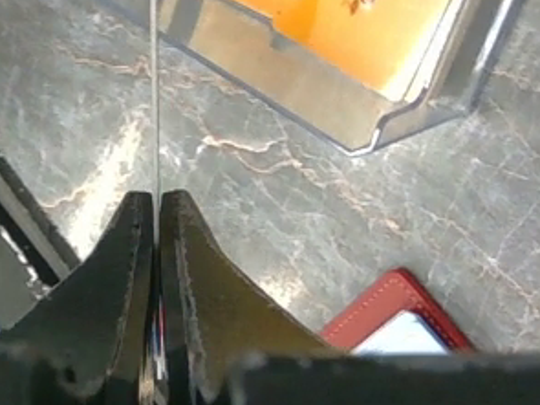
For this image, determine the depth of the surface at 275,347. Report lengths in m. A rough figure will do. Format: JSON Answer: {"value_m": 0.08}
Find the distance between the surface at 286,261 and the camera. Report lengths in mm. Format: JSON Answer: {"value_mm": 315}
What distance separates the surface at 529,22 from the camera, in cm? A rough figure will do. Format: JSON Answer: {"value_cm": 24}
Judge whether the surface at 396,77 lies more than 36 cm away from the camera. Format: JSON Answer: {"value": false}
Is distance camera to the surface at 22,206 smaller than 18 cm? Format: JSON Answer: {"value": false}
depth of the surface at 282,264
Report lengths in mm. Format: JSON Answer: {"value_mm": 316}
